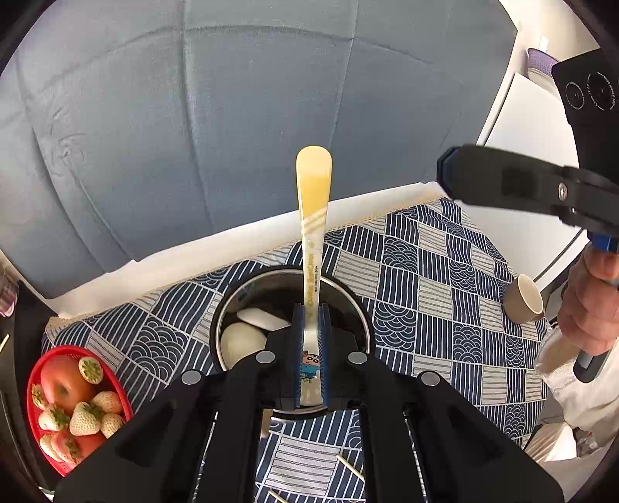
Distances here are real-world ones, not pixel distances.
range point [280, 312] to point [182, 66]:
26 cm
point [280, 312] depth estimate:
18 cm
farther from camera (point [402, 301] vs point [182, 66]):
point [402, 301]
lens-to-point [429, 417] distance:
5 cm
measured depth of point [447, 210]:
53 cm
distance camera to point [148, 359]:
23 cm
